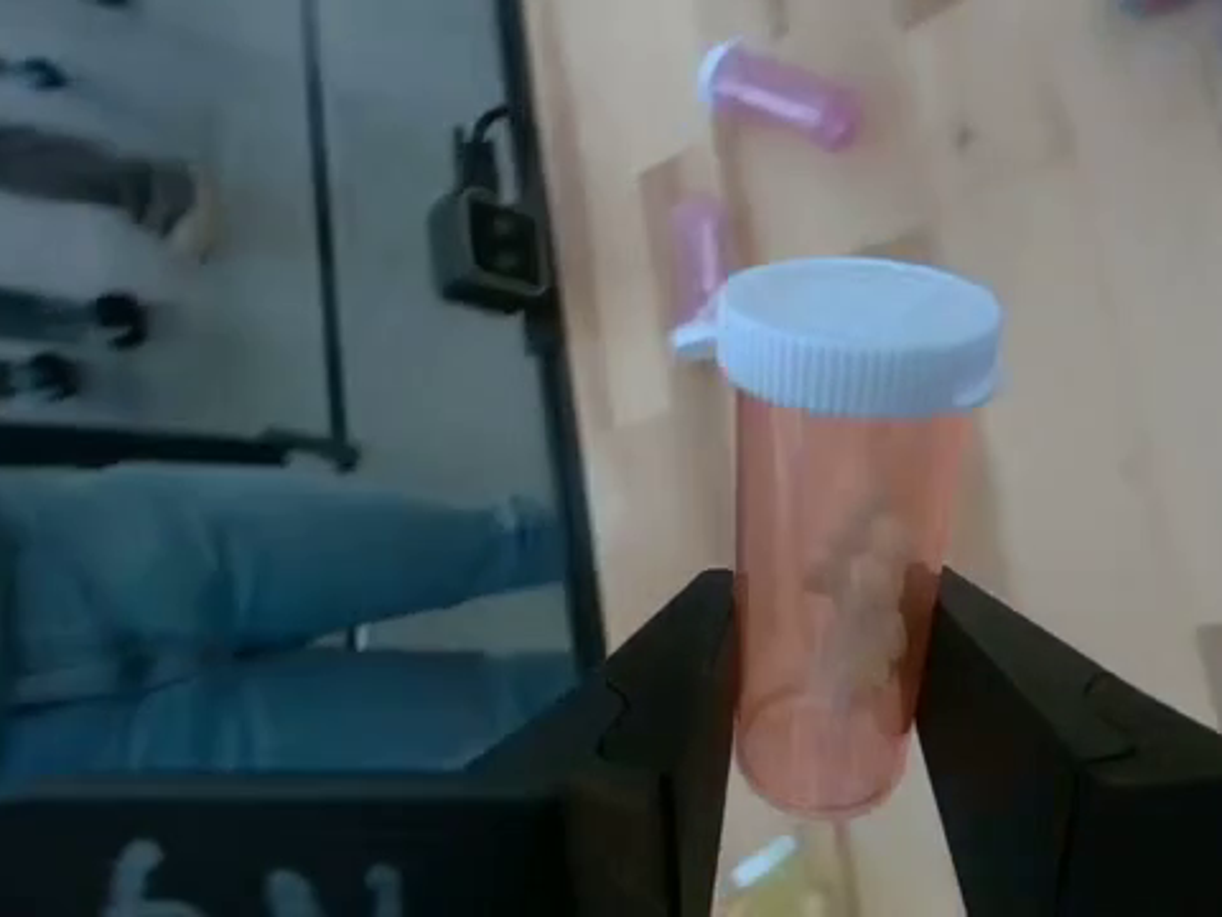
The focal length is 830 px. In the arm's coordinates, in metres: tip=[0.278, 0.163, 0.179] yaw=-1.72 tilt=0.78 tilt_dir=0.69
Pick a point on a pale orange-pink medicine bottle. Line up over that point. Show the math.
Pale orange-pink medicine bottle: pixel (836, 612)
Going straight down, the gripper lands at: (1123, 586)
Offset right in the image ≈ 0.015 m, after correcting for the viewing angle (in raw pixels, the point is left of the landing spot)
Offset up in the image ≈ 0.000 m
Image right, in the arm's axes = (cos(yaw), sin(yaw)) = (cos(-1.72), sin(-1.72)) = (-0.149, -0.989)
Image up, in the arm's axes = (-sin(yaw), cos(yaw)) = (0.989, -0.149)
Move = offset right × image right + offset up × image up = 0.015 × (-0.149, -0.989) + 0.000 × (0.989, -0.149) = (-0.002, -0.015) m
New position = tip + move = (0.278, 0.163) + (-0.002, -0.015) = (0.276, 0.148) m
Length of the move = √((-0.002)² + (-0.015)²) = 0.015 m
Already lined up (within 0.02 m)? 0.015 < 0.02, so yes
